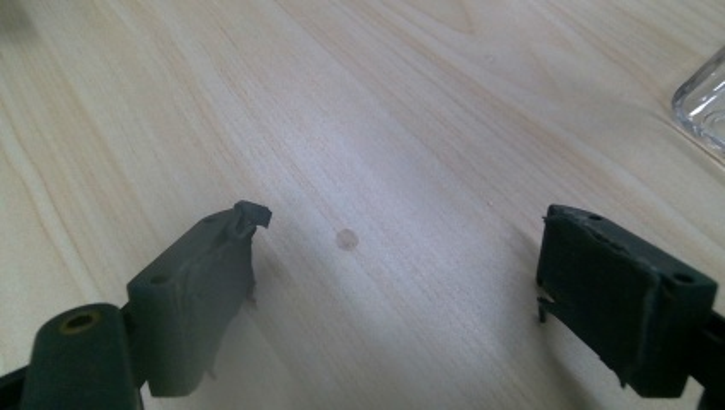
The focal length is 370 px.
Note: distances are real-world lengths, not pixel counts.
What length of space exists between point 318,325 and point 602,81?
0.126 meters

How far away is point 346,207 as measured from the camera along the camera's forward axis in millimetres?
112

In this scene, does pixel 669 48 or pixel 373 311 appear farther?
pixel 669 48

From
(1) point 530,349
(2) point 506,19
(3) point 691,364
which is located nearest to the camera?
(3) point 691,364

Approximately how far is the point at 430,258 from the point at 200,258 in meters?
0.061

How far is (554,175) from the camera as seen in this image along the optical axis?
0.115m

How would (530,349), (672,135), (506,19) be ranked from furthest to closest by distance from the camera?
(506,19), (672,135), (530,349)

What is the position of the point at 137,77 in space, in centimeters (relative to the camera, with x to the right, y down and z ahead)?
(-8.4, -4.7, 13.8)

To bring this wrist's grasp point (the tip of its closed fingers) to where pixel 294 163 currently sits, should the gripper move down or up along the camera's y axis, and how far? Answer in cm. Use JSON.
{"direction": "up", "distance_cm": 2.0}

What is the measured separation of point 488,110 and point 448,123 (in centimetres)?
1.5

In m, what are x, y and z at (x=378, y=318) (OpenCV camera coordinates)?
(0.004, 0.030, 0.098)

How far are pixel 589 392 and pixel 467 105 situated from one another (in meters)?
0.090

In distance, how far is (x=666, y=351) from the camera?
0.198 ft

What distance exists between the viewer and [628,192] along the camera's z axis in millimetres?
111

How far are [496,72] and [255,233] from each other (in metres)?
0.100

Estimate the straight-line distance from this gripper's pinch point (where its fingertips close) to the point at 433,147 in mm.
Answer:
30

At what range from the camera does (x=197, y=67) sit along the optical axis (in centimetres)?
13.9

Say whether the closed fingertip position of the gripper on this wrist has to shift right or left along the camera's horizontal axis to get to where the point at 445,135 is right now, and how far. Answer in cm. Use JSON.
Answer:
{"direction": "right", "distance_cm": 1.9}

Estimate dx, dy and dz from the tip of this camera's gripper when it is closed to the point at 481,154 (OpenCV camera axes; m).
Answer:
(0.029, -0.022, 0.006)

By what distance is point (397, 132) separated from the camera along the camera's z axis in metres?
0.123

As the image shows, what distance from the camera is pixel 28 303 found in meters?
0.103

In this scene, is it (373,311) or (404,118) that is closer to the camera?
(373,311)

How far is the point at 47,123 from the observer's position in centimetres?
13.0

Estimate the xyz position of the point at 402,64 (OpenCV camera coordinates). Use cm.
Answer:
(1.5, -5.1, 13.6)

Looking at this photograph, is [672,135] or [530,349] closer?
[530,349]

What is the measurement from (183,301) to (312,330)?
4.2 cm

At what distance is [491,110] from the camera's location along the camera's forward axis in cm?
12.6
